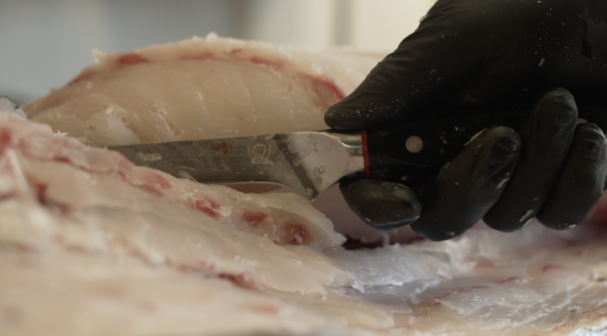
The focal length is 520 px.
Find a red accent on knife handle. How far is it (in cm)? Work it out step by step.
Location: (365, 153)
Endpoints: (363, 130), (367, 177)
Size in pixels = √((367 - 363)² + (177 - 130)²) = 47 px
Real size ≈ 2.2 cm
Depth = focal length × real size / size in pixels = 520 × 2.2 / 47 = 24.3 cm
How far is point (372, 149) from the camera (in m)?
0.243
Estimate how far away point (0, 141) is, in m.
0.187
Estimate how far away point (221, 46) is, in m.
0.293
